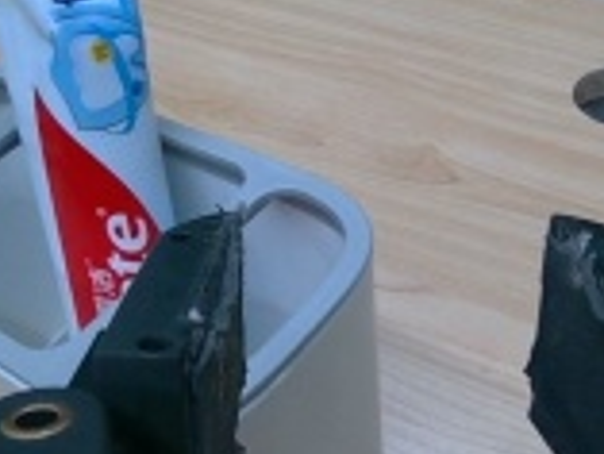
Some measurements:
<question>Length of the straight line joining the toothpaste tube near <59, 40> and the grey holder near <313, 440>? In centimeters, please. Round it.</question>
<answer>It comes to 11 centimeters.</answer>
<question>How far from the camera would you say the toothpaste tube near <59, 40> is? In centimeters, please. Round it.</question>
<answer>It's roughly 19 centimeters from the lens.</answer>
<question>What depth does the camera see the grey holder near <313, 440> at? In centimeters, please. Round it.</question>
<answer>Approximately 19 centimeters.</answer>
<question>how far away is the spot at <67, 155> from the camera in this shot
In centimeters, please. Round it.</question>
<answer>The camera is 20 centimeters from the spot at <67, 155>.</answer>
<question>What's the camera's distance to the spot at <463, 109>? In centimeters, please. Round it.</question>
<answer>It's 40 centimeters away.</answer>
